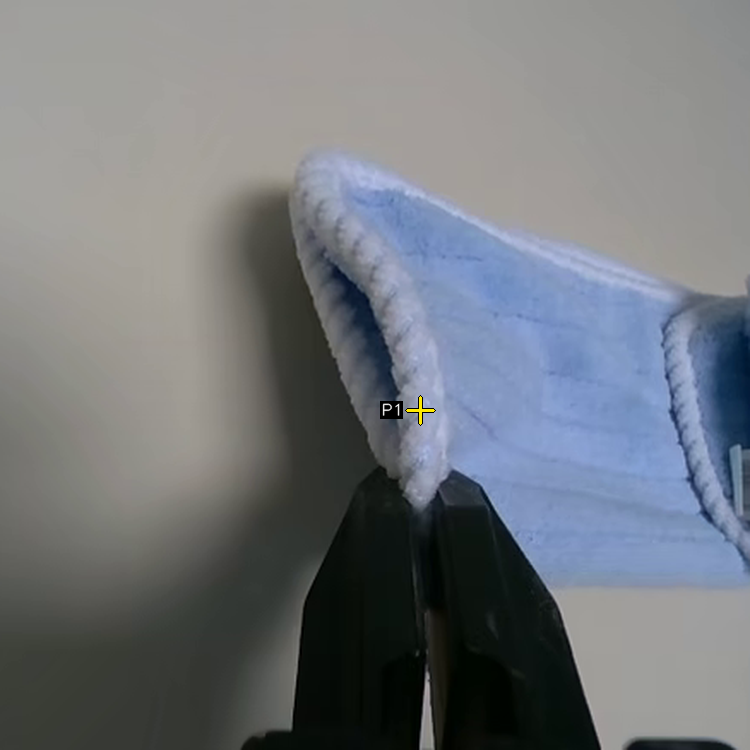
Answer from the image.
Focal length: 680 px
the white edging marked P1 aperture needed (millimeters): 18
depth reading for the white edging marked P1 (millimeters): 111
